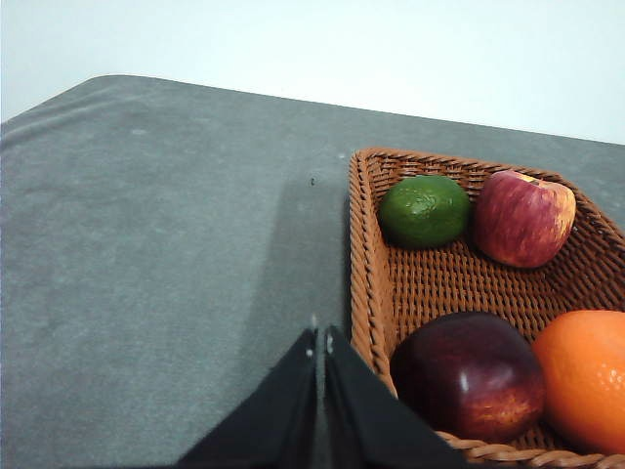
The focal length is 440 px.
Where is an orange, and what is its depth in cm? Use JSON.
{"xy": [585, 377], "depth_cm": 20.3}
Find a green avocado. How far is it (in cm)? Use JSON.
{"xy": [425, 209], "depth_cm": 33.4}
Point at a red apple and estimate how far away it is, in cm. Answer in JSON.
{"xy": [524, 218], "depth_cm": 32.4}
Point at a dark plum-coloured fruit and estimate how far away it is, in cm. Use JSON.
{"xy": [471, 375], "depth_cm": 19.0}
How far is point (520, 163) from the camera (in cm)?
60.3
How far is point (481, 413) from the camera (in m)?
0.18
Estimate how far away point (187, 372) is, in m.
0.25
